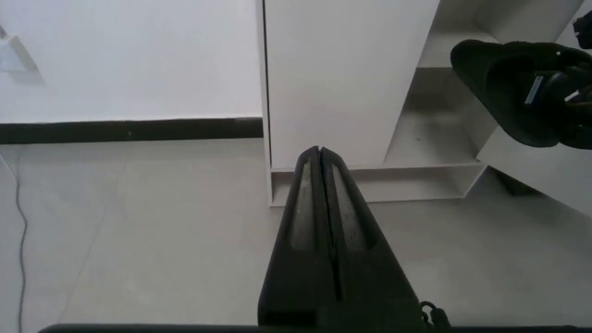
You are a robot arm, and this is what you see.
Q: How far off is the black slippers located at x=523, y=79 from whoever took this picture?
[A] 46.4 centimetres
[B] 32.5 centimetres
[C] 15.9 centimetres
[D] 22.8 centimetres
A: B
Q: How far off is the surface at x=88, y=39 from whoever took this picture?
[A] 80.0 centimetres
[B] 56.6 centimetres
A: B
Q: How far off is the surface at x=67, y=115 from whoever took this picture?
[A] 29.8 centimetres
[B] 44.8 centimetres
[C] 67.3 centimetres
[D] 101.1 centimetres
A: C
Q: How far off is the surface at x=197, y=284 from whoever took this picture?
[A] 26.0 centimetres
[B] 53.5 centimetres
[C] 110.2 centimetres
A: B
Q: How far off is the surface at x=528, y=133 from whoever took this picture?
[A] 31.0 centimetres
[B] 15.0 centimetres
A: A
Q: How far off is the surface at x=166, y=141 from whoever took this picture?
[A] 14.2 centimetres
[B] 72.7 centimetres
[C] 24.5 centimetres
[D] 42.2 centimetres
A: B
